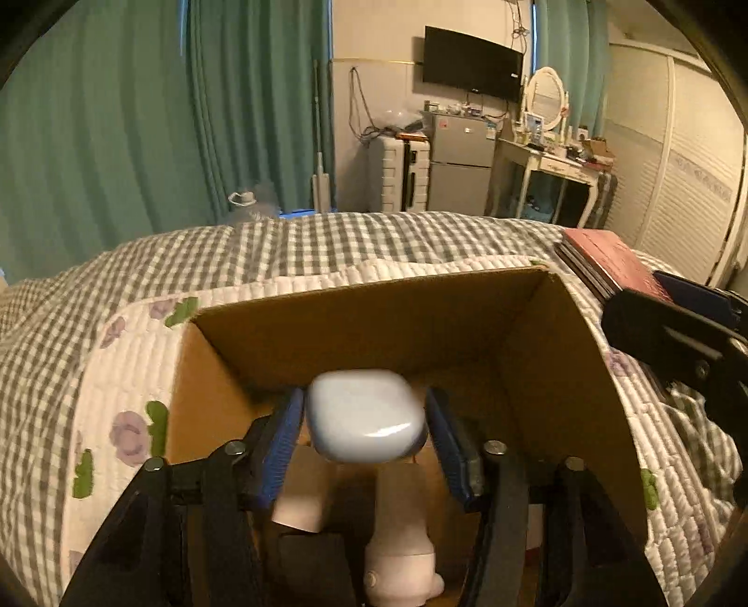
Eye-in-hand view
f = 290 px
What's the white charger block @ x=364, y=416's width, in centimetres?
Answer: ~4.4 cm
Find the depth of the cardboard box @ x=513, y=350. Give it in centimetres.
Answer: ~20.4 cm
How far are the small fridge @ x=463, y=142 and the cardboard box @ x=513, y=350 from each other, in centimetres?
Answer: ~159.0 cm
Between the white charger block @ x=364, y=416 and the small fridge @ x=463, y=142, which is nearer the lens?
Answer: the white charger block
